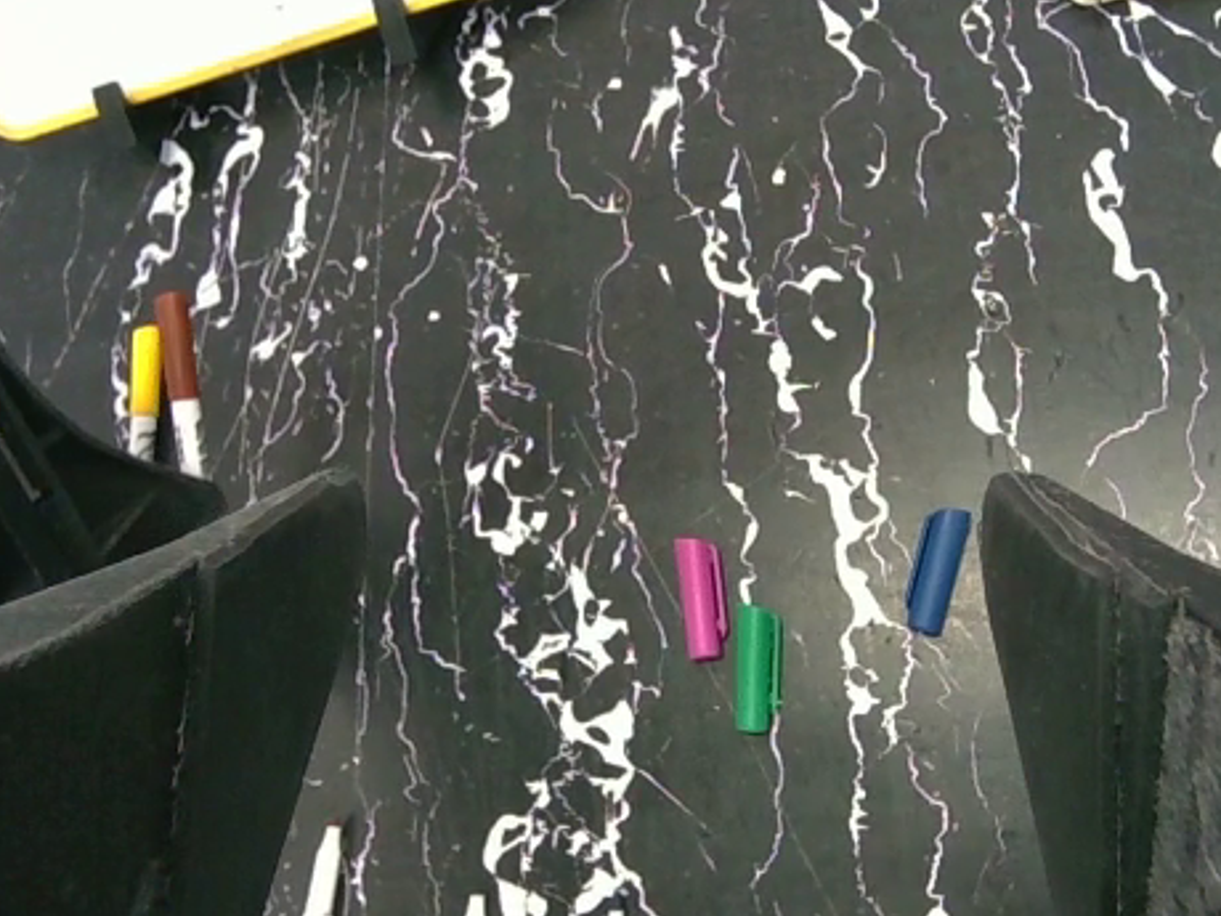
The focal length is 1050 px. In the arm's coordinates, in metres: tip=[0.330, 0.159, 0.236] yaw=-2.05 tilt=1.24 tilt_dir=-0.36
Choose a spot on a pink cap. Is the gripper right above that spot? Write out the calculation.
Pink cap: pixel (694, 556)
Spot straight below the gripper: (896, 634)
Offset right in the picture ≈ -0.068 m
Offset up in the picture ≈ 0.028 m
Picture right, in the arm's axes = (cos(yaw), sin(yaw)) = (cos(-2.05), sin(-2.05)) = (-0.461, -0.887)
Picture up, in the arm's axes = (-sin(yaw), cos(yaw)) = (0.887, -0.461)
Move = offset right * picture right + offset up * picture up = -0.068 * (-0.461, -0.887) + 0.028 * (0.887, -0.461) = (0.056, 0.047) m
Goal = tip + move = (0.330, 0.159) + (0.056, 0.047) = (0.386, 0.206) m
Length of the move = sqrt(0.056^2 + 0.047^2) = 0.073 m
Lined up (within 0.02 m)? 0.073 >= 0.02, so no
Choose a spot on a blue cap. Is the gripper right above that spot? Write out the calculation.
Blue cap: pixel (935, 564)
Spot straight below the gripper: (896, 634)
Offset right in the picture ≈ 0.016 m
Offset up in the picture ≈ 0.022 m
Picture right, in the arm's axes = (cos(yaw), sin(yaw)) = (cos(-2.05), sin(-2.05)) = (-0.461, -0.887)
Picture up, in the arm's axes = (-sin(yaw), cos(yaw)) = (0.887, -0.461)
Move = offset right * picture right + offset up * picture up = 0.016 * (-0.461, -0.887) + 0.022 * (0.887, -0.461) = (0.012, -0.024) m
Goal = tip + move = (0.330, 0.159) + (0.012, -0.024) = (0.342, 0.135) m
Length of the move = sqrt(0.012^2 + (-0.024)^2) = 0.027 m
Lined up (within 0.02 m)? 0.027 >= 0.02, so no
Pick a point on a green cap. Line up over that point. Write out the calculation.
Green cap: pixel (760, 627)
Spot straight below the gripper: (896, 634)
Offset right in the picture ≈ -0.044 m
Offset up in the picture ≈ 0.003 m
Picture right, in the arm's axes = (cos(yaw), sin(yaw)) = (cos(-2.05), sin(-2.05)) = (-0.461, -0.887)
Picture up, in the arm's axes = (-sin(yaw), cos(yaw)) = (0.887, -0.461)
Move = offset right * picture right + offset up * picture up = -0.044 * (-0.461, -0.887) + 0.003 * (0.887, -0.461) = (0.023, 0.038) m
Goal = tip + move = (0.330, 0.159) + (0.023, 0.038) = (0.353, 0.197) m
Length of the move = sqrt(0.023^2 + 0.038^2) = 0.044 m
Already lined up (within 0.02 m)? 0.044 >= 0.02, so no
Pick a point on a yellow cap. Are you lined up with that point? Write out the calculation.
Yellow cap: pixel (147, 343)
Spot straight below the gripper: (896, 634)
Offset right in the picture ≈ -0.324 m
Offset up in the picture ≈ 0.135 m
Picture right, in the arm's axes = (cos(yaw), sin(yaw)) = (cos(-2.05), sin(-2.05)) = (-0.461, -0.887)
Picture up, in the arm's axes = (-sin(yaw), cos(yaw)) = (0.887, -0.461)
Move = offset right * picture right + offset up * picture up = -0.324 * (-0.461, -0.887) + 0.135 * (0.887, -0.461) = (0.269, 0.225) m
Goal = tip + move = (0.330, 0.159) + (0.269, 0.225) = (0.599, 0.384) m
Length of the move = sqrt(0.269^2 + 0.225^2) = 0.351 m
Lined up (within 0.02 m)? 0.351 >= 0.02, so no
